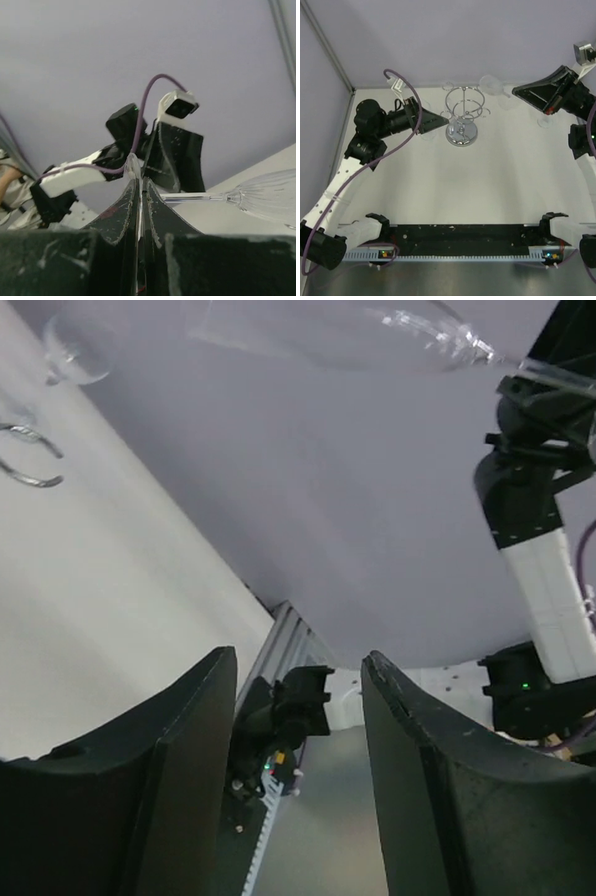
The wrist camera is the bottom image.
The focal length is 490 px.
depth reading for the surface at (466, 593): 0.84 meters
depth reading for the surface at (129, 858): 0.06 meters
depth reading for the surface at (293, 460): 0.79 meters
depth reading for the surface at (49, 635): 0.52 meters
depth reading for the surface at (193, 730): 0.09 meters
depth reading for the surface at (272, 544): 0.88 meters
camera range to the surface at (165, 434): 0.82 meters
Euclidean the surface at (193, 730)–the surface at (129, 858): 0.03 meters
